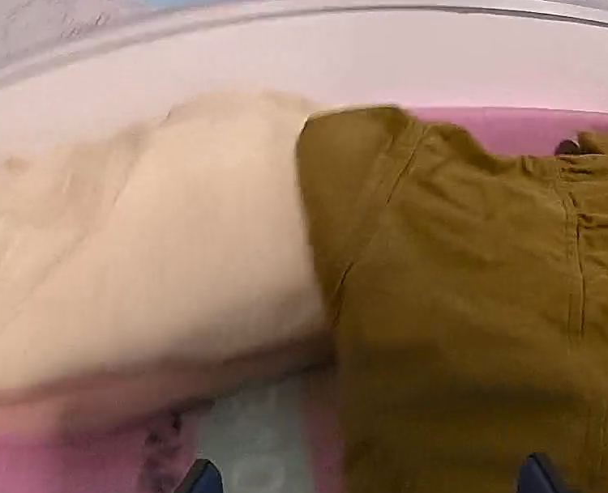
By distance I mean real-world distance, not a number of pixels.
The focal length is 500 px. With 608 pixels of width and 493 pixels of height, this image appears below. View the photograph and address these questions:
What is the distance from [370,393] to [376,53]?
317 millimetres

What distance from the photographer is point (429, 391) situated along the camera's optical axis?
151mm

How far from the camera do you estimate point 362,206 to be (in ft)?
0.69

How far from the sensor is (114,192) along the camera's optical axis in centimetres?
21.8

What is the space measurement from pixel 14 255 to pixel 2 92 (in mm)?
259

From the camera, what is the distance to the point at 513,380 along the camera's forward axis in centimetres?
14.6

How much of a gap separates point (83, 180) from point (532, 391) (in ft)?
0.76

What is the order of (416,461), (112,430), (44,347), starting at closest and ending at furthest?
1. (416,461)
2. (44,347)
3. (112,430)

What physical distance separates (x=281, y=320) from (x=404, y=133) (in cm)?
11.9

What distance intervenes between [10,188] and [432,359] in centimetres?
28.6

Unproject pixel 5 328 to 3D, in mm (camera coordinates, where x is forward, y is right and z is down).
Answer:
(170, -119, 26)

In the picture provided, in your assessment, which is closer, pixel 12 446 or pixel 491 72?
pixel 12 446

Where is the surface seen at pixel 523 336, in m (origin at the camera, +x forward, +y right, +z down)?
(0.166, 0.079, 0.031)

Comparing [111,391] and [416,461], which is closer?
[416,461]

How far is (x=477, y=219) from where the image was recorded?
22.8 centimetres

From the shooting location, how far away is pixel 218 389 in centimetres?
20.0

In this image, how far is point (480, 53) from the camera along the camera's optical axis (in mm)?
395

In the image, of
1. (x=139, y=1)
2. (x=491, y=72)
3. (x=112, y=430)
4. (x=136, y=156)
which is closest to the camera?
(x=112, y=430)

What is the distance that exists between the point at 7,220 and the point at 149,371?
0.404 feet

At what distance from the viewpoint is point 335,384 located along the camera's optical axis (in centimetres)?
21.5

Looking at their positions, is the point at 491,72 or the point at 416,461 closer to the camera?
the point at 416,461

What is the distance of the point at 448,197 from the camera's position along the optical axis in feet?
0.77

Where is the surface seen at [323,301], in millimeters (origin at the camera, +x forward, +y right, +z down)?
(188, 7, 21)
